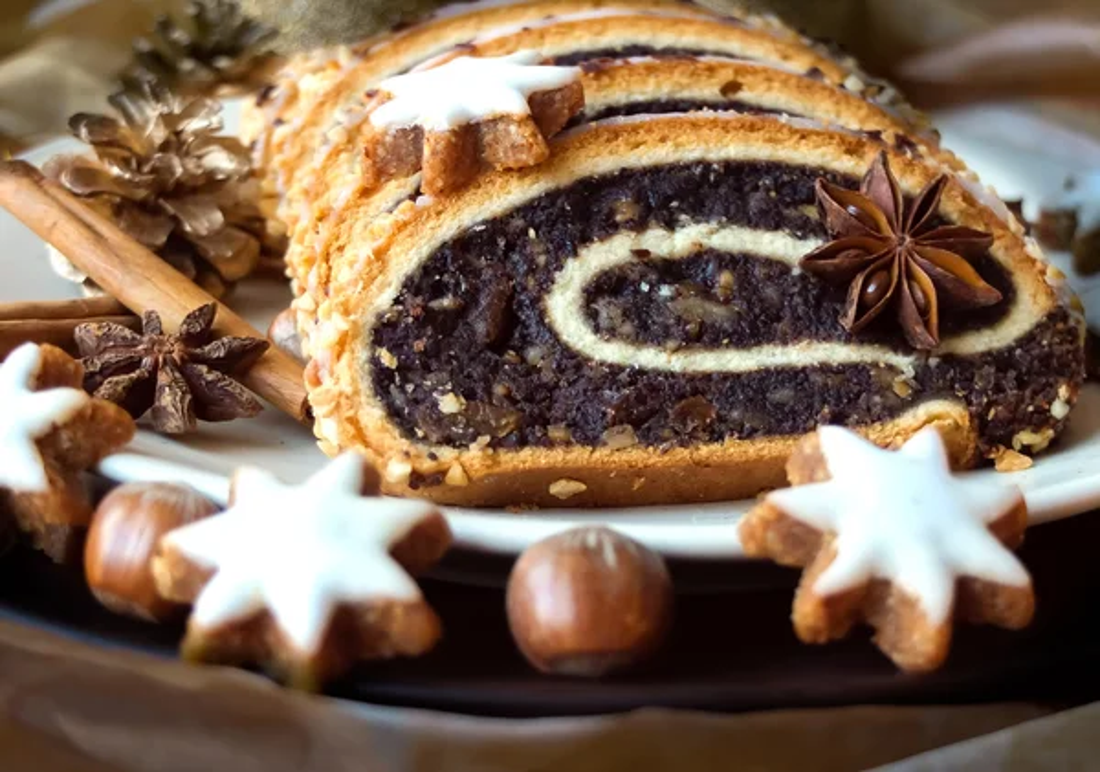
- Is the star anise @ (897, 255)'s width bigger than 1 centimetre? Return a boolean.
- true
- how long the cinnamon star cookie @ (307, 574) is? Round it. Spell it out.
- three centimetres
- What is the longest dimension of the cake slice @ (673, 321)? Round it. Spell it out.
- ten centimetres
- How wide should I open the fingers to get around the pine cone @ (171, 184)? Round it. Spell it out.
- four centimetres
